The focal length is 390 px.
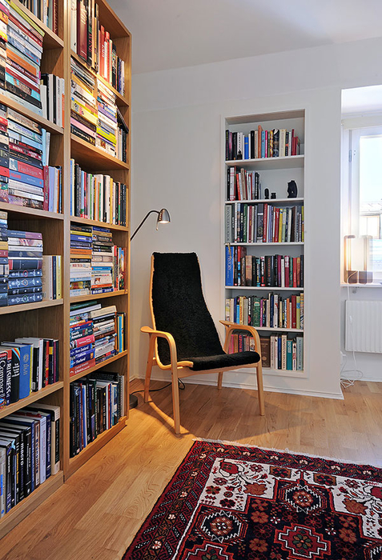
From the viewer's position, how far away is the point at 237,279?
10.5ft

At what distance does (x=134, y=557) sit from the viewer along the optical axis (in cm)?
131

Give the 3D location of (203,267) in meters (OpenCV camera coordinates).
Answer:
(0.10, -0.10, 3.27)

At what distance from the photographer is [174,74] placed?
3.27m

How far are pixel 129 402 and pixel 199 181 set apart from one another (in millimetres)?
1827

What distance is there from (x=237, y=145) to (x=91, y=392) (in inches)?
87.1

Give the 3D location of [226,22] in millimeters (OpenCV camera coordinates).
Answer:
(237, -1735, 2631)

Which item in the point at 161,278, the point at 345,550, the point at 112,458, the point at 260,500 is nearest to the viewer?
the point at 345,550

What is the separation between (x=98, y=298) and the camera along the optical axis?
2266 mm

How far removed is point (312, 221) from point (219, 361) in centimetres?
138

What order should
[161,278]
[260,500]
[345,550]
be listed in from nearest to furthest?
[345,550] → [260,500] → [161,278]

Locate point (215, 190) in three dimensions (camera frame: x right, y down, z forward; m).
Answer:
(0.20, -0.74, 3.21)

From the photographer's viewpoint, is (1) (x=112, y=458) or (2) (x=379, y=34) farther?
(2) (x=379, y=34)

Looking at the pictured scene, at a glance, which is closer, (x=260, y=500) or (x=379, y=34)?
(x=260, y=500)

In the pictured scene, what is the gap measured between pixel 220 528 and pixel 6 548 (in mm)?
757

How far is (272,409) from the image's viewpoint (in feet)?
8.81

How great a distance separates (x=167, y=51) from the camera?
118 inches

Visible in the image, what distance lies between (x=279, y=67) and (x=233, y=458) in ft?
9.16

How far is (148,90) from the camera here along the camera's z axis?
3367mm

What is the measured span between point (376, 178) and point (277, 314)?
5.04ft

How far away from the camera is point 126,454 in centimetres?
203

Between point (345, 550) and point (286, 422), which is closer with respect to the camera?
point (345, 550)

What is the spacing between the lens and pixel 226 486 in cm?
174
